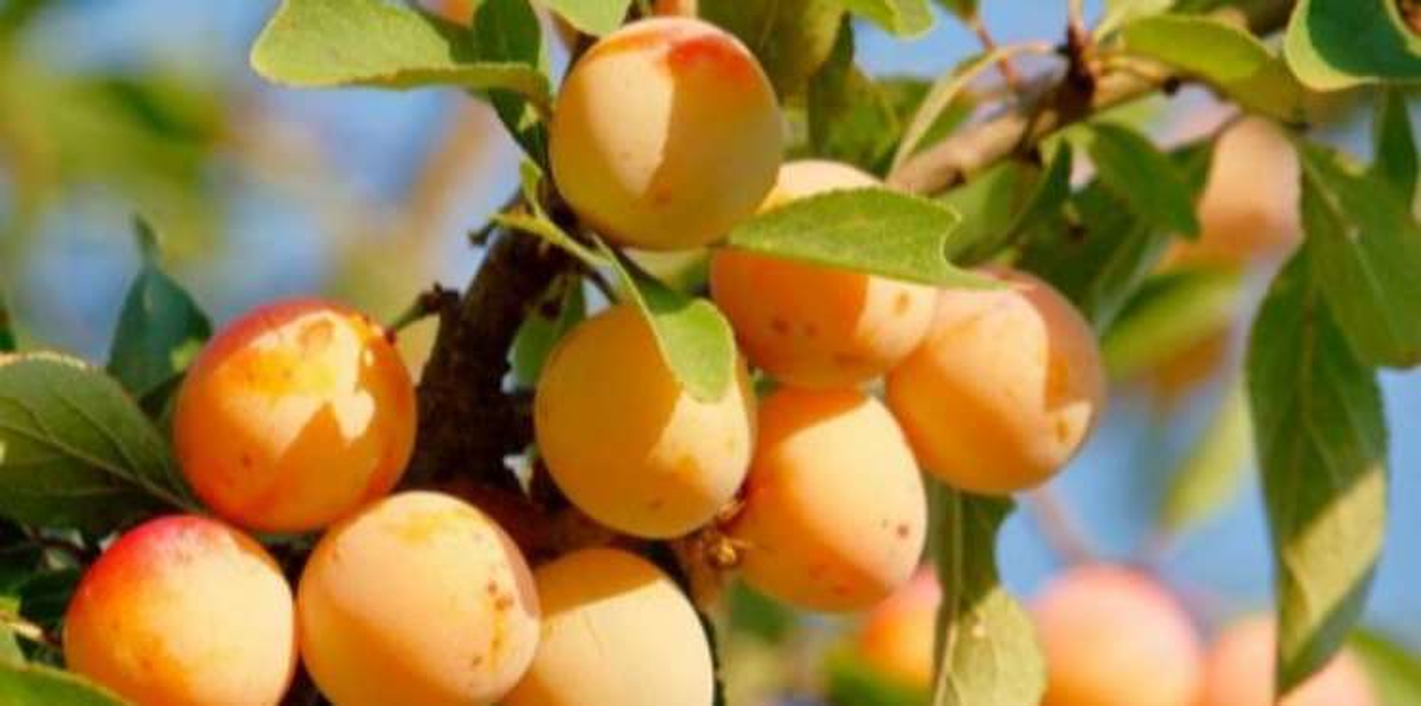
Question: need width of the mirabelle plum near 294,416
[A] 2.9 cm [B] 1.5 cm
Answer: [A]

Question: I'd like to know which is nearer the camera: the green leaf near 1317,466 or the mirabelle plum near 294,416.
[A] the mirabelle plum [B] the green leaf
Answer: [A]

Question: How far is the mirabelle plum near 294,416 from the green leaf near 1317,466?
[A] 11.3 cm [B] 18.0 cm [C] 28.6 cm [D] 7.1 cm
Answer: [B]

